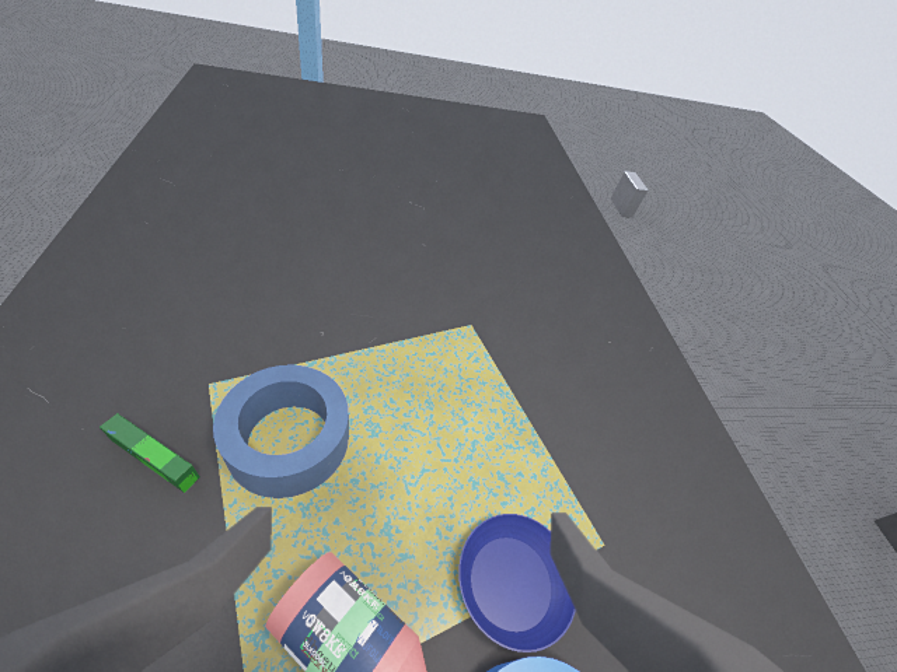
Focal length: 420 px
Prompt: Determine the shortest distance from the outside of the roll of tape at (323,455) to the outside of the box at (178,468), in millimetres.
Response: 23 mm

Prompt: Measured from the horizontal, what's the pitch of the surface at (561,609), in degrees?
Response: 55 deg

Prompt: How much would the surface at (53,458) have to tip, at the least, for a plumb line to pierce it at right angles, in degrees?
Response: 0 deg

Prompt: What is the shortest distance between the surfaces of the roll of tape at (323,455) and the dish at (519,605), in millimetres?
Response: 138 mm

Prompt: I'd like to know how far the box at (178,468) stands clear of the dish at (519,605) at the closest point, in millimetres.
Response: 243 mm

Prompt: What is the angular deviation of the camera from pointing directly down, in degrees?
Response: 42 deg

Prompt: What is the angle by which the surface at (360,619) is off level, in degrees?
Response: 20 deg

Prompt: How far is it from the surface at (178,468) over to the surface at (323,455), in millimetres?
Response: 121 mm

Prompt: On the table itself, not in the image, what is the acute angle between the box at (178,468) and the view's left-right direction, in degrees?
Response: 28 deg

